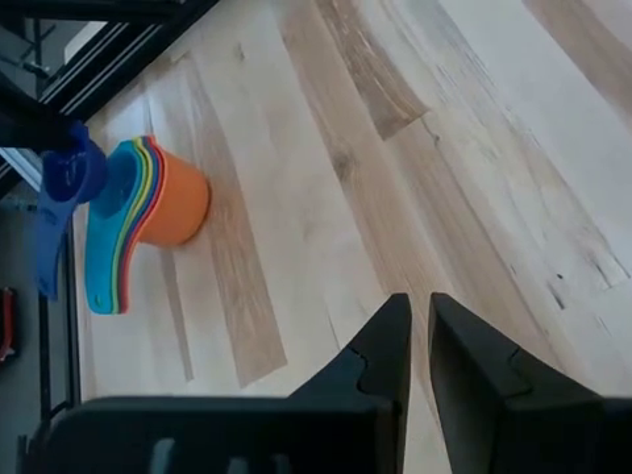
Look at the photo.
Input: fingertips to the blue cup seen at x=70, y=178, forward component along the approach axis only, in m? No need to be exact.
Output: 0.21 m.
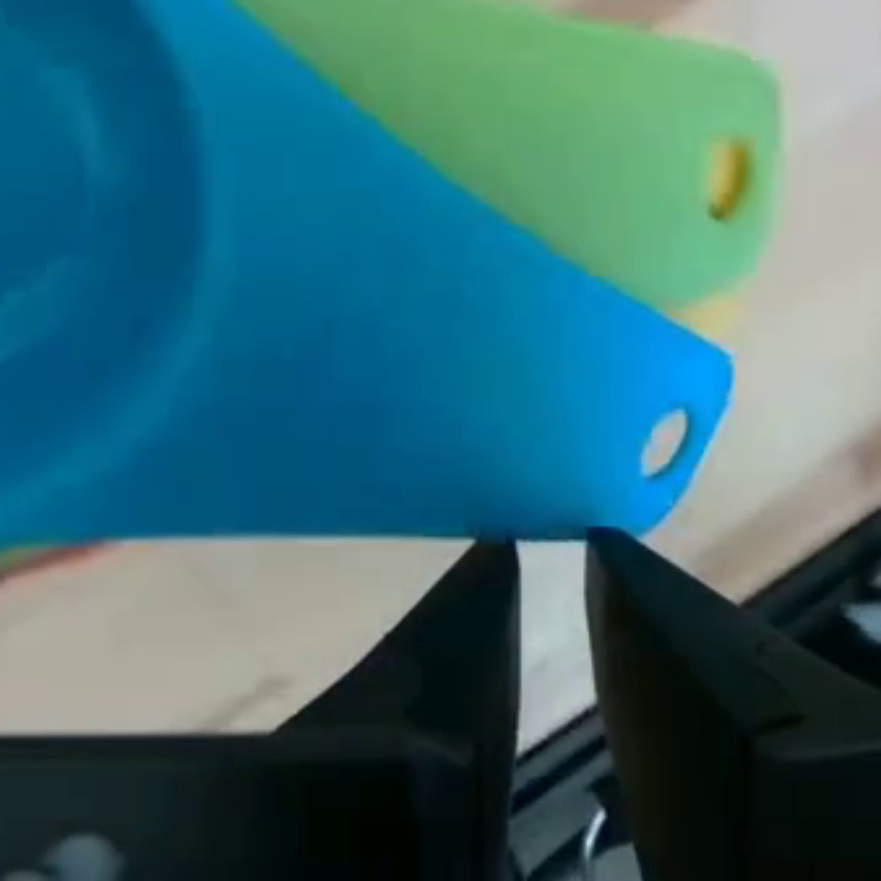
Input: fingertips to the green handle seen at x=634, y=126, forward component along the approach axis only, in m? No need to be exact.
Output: 0.02 m.
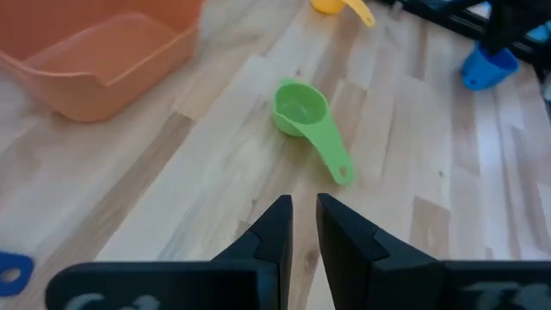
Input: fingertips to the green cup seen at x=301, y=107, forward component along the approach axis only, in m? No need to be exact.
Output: 0.26 m.
